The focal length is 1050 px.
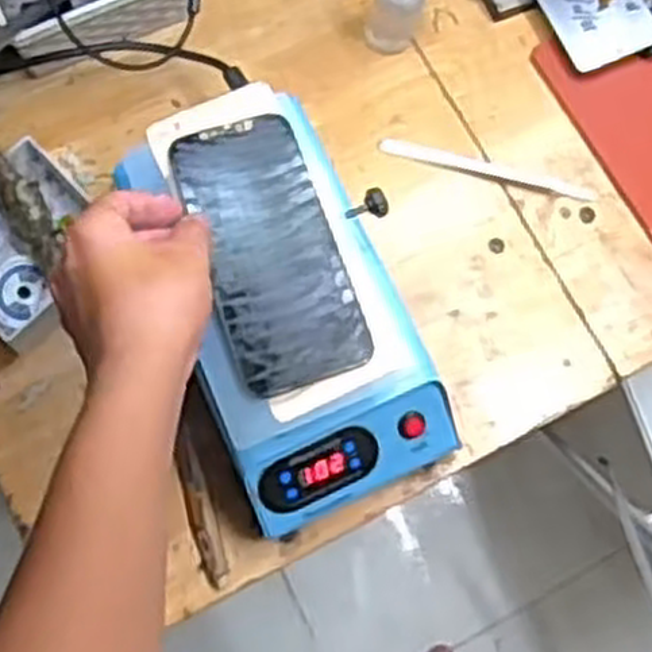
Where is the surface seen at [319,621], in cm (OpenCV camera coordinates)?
(-1.0, 35.4, 136.1)

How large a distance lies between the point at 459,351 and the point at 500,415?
49 mm

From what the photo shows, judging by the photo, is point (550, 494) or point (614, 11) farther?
point (550, 494)

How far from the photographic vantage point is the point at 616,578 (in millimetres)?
1337

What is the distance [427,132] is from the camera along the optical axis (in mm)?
755

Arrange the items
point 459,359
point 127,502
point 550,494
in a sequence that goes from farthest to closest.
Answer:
1. point 550,494
2. point 459,359
3. point 127,502

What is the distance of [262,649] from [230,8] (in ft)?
2.785

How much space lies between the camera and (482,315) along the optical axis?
0.728 meters

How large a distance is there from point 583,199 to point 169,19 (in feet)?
1.071

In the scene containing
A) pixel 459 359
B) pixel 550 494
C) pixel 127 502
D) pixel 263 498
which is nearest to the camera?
pixel 127 502

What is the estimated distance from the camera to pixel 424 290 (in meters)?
0.731

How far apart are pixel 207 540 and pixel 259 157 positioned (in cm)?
24.7

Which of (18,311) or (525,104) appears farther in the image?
(525,104)

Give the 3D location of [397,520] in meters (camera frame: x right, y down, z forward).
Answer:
(0.089, 0.239, 1.387)

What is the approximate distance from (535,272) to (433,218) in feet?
0.261

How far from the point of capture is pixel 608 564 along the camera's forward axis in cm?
134.0

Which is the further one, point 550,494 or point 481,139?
point 550,494

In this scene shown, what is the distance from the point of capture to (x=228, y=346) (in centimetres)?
57.4

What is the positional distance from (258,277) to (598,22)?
1.164 feet

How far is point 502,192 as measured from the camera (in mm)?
749

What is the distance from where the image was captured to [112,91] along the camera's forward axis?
29.32 inches

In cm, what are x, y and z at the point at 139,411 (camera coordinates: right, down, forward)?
(-7.9, 3.5, 45.3)

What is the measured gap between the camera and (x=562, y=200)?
2.466ft
